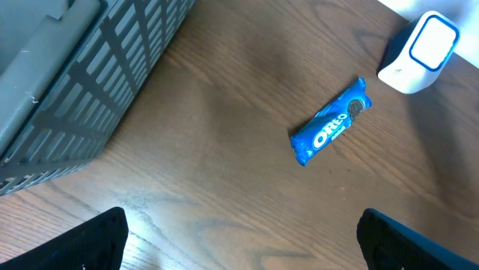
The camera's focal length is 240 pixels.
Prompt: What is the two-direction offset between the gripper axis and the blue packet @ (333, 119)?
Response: Move the gripper 15.7 centimetres right and 8.6 centimetres down.

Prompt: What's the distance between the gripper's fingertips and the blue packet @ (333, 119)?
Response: 36.0 centimetres, roughly.

